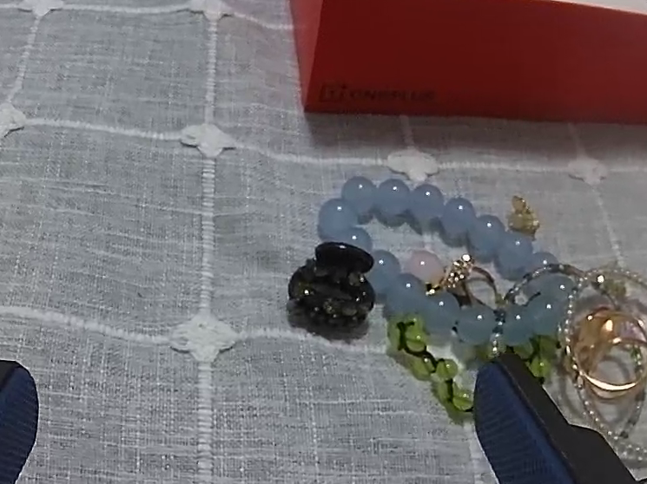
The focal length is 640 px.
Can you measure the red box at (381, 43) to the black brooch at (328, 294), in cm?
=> approximately 8.4 cm
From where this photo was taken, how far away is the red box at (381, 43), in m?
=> approximately 0.202 m
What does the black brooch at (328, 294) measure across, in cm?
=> approximately 2.3 cm
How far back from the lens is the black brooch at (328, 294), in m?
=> approximately 0.170 m
